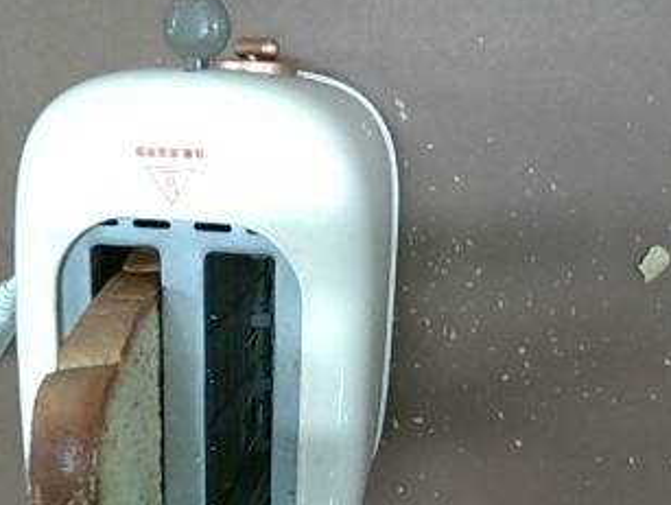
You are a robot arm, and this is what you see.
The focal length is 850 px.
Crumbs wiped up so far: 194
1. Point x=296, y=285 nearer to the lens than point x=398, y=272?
Yes.
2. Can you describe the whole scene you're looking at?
A white appliance with two slots sits on a brownish surface, with a slice of bread in the left slot and the right slot empty. It has a round grey knob and a copper-coloured part at one end. Crumbs are scattered over the surface to its right, along with one larger pale piece.
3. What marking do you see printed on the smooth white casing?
There is a small red triangle symbol with a line of red characters beside it.
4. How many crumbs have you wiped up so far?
194 crumbs
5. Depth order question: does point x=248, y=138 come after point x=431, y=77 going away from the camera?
No.
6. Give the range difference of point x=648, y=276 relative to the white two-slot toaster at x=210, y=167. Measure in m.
0.148m.
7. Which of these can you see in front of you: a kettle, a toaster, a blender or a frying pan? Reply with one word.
Toaster
